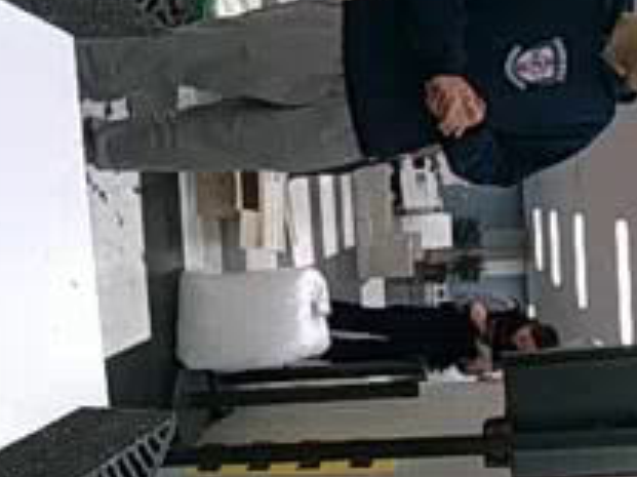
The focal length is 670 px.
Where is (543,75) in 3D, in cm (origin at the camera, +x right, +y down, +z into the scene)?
(48.4, -35.3, 138.2)

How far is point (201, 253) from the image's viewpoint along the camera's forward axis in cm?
289.4

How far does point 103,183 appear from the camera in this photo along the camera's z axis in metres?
2.146

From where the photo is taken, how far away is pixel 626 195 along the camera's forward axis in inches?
241.51

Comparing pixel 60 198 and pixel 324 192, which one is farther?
pixel 324 192

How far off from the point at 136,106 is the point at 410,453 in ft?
4.950

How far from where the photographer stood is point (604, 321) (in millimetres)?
7204

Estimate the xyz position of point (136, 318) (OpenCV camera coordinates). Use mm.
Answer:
(-588, 263, 2324)

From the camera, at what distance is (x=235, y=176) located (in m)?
2.831

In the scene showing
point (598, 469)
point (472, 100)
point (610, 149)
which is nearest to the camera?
point (472, 100)

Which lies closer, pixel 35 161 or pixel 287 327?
pixel 35 161

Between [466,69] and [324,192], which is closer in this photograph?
[466,69]

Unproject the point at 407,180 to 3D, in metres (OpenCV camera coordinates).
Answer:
(1.212, -0.790, 8.926)

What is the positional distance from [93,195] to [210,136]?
23.10 inches

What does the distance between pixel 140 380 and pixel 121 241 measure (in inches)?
18.33

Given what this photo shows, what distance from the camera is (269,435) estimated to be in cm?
265.2

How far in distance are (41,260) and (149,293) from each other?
1.903 m

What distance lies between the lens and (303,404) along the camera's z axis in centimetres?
279.6

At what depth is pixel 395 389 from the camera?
7.886 feet

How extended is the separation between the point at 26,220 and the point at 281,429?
7.460 ft

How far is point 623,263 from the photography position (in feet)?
20.830

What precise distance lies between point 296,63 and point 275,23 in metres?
0.109

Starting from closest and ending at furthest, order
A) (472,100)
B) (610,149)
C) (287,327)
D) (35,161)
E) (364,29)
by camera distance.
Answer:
(35,161) → (472,100) → (364,29) → (287,327) → (610,149)
